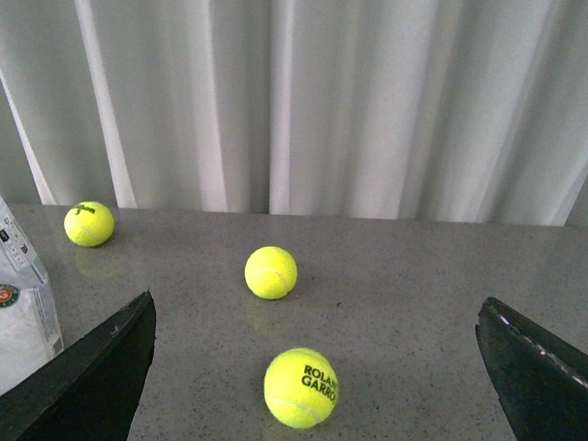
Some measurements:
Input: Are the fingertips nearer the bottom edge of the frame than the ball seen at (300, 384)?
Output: No.
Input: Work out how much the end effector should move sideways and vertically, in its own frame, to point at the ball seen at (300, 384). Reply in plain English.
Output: You'd move 1.1 centimeters right and 22.2 centimeters down.
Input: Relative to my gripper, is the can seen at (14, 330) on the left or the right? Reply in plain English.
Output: The answer is left.
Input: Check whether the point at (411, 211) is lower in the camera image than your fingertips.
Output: No.
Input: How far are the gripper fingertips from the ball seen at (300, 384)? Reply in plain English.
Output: My estimate: 26.4 centimeters.
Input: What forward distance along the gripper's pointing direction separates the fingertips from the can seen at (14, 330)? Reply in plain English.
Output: Approx. 15.3 centimeters.
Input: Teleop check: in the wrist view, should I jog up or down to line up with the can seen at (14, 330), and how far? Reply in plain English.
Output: 17.1 centimeters down.
